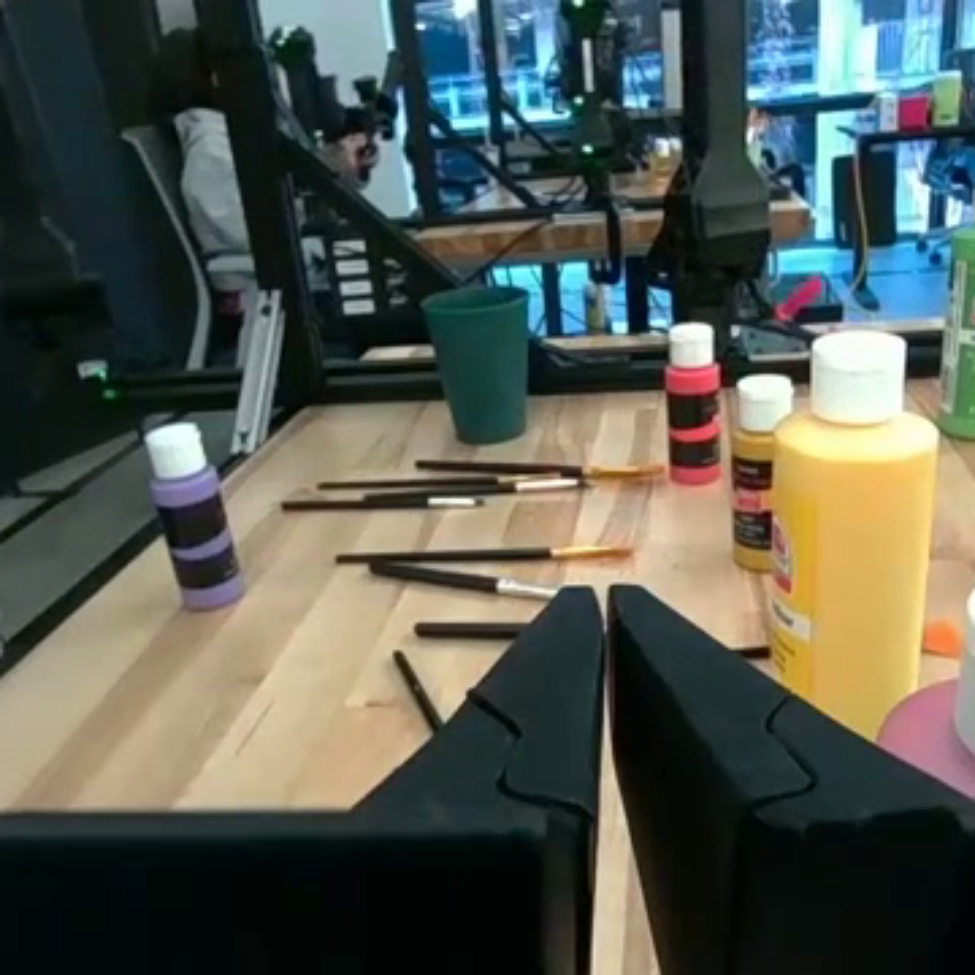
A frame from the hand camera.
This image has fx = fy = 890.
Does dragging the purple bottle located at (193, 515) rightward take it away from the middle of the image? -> no
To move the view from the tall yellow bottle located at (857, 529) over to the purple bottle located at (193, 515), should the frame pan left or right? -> left
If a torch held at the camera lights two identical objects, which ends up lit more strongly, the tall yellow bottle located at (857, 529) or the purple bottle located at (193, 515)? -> the tall yellow bottle
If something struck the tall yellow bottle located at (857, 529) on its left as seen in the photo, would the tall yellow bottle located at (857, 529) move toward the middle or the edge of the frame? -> the edge
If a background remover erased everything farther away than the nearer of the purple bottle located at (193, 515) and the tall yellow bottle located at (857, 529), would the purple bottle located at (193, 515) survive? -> no
